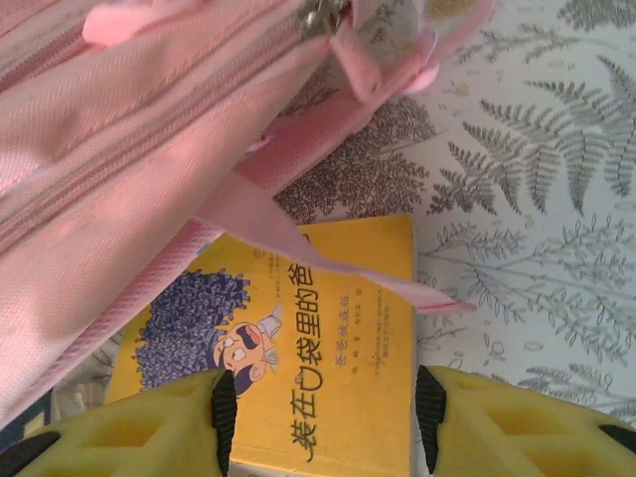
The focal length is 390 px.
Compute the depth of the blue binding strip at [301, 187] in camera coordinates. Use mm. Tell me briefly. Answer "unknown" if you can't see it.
unknown
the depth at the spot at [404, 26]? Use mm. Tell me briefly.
Roughly 321 mm.
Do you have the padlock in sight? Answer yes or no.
no
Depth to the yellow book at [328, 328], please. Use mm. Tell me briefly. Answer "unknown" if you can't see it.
224 mm, roughly.
